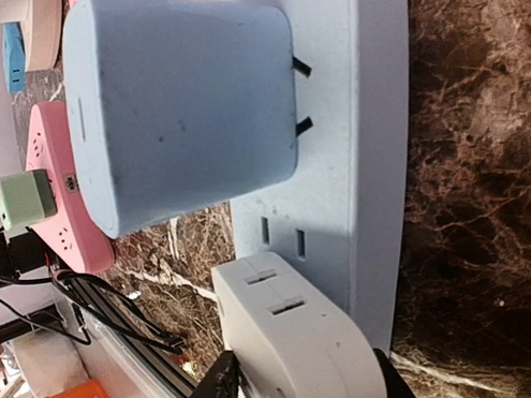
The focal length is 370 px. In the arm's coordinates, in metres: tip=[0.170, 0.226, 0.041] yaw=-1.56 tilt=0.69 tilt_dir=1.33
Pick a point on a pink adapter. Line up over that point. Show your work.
Pink adapter: pixel (70, 233)
Spot straight below the gripper: (301, 366)
Offset right in the picture ≈ -0.234 m
Offset up in the picture ≈ -0.032 m (measured in the arm's xy plane; from this camera angle, the point appears above the landing spot)
Picture right, in the arm's axes = (cos(yaw), sin(yaw)) = (cos(-1.56), sin(-1.56)) = (0.011, -1.000)
Picture up, in the arm's axes = (-sin(yaw), cos(yaw)) = (1.000, 0.011)
Move = offset right * picture right + offset up * picture up = -0.234 * (0.011, -1.000) + (-0.032) * (1.000, 0.011) = (-0.035, 0.234) m
New position = tip + move = (0.170, 0.226) + (-0.035, 0.234) = (0.135, 0.460) m
Distance to move = sqrt((-0.035)^2 + 0.234^2) = 0.237 m
Lined up already (within 0.02 m)? 0.237 >= 0.02, so no
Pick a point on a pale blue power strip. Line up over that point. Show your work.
Pale blue power strip: pixel (13, 40)
Spot straight below the gripper: (301, 366)
Offset right in the picture ≈ -0.338 m
Offset up in the picture ≈ 0.132 m
Picture right, in the arm's axes = (cos(yaw), sin(yaw)) = (cos(-1.56), sin(-1.56)) = (0.011, -1.000)
Picture up, in the arm's axes = (-sin(yaw), cos(yaw)) = (1.000, 0.011)
Move = offset right * picture right + offset up * picture up = -0.338 * (0.011, -1.000) + 0.132 * (1.000, 0.011) = (0.128, 0.339) m
New position = tip + move = (0.170, 0.226) + (0.128, 0.339) = (0.298, 0.565) m
Distance to move = sqrt(0.128^2 + 0.339^2) = 0.362 m
Lined up already (within 0.02 m)? 0.362 >= 0.02, so no
